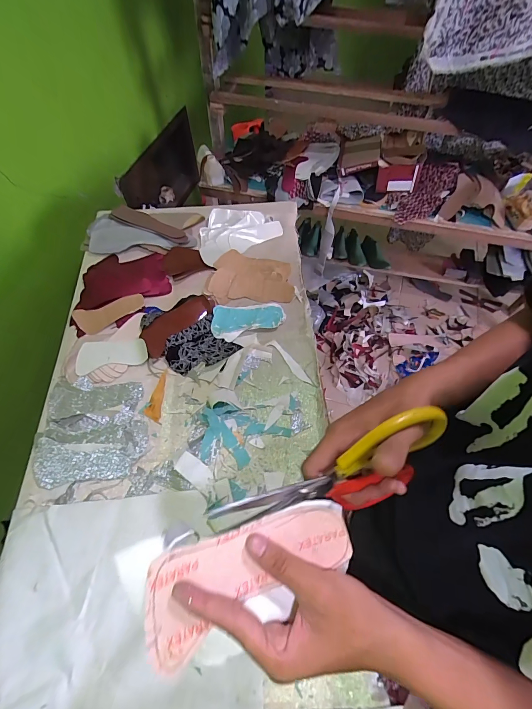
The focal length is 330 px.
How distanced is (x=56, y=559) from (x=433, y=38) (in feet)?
4.63

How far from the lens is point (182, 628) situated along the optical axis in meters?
0.24

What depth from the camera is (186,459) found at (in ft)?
2.08

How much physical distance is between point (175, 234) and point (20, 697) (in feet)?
3.15

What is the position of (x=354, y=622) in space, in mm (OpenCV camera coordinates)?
(60, 181, 223)

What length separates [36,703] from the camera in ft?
1.56

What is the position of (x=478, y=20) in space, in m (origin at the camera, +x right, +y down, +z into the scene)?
(0.524, -0.822, 0.813)

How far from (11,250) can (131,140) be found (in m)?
0.78

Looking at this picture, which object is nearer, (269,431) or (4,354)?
(269,431)

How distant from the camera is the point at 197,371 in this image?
2.447ft

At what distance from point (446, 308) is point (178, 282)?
1.56 m

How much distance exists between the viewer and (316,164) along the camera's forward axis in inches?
48.66

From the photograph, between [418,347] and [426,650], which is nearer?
[426,650]

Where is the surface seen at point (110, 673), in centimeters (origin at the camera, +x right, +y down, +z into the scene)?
(-23.1, 47.5, 49.2)

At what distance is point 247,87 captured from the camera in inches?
45.74

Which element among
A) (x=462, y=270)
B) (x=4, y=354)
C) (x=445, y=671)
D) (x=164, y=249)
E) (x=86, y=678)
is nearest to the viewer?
(x=445, y=671)

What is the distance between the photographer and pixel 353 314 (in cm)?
177.1

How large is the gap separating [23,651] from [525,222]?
1665mm

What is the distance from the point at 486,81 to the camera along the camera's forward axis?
1.10 m

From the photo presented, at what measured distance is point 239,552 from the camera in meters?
0.25

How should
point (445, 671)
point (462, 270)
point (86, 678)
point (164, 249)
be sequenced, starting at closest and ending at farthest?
point (445, 671), point (86, 678), point (164, 249), point (462, 270)

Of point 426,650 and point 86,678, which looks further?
point 86,678

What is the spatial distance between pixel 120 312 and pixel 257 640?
2.469 feet
